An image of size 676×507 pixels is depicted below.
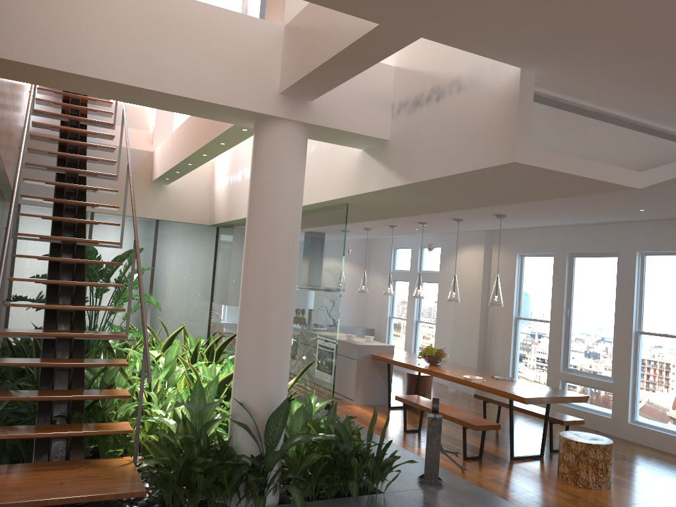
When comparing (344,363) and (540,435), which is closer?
(540,435)

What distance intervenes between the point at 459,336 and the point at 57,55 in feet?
27.3

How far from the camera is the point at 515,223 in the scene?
698 centimetres

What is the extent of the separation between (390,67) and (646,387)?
221 inches

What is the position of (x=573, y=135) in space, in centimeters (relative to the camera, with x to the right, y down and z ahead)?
(123, -62, 305)

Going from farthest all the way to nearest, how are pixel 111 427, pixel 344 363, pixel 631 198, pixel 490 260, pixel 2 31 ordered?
pixel 490 260 → pixel 344 363 → pixel 631 198 → pixel 111 427 → pixel 2 31

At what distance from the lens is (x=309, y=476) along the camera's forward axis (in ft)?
11.4

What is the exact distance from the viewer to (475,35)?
7.89 feet

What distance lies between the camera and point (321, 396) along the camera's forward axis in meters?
4.55

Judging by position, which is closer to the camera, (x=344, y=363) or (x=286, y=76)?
(x=286, y=76)

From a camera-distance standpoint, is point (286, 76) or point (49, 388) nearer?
point (286, 76)

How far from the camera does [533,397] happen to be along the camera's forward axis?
561 cm

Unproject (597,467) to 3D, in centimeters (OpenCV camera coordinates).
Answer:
(231, 190, 520)

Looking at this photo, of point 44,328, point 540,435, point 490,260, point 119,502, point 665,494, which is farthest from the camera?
point 490,260

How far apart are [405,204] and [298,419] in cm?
173

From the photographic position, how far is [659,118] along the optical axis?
3.28 m

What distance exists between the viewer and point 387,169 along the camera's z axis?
369 centimetres

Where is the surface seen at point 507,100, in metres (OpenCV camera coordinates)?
(0.80, -0.73, 2.77)

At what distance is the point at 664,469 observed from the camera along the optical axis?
6.02 meters

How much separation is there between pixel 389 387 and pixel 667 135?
5.33 m

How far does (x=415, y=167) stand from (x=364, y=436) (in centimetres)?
261

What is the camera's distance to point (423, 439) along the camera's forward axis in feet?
21.3

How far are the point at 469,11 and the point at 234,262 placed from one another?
5.06 meters
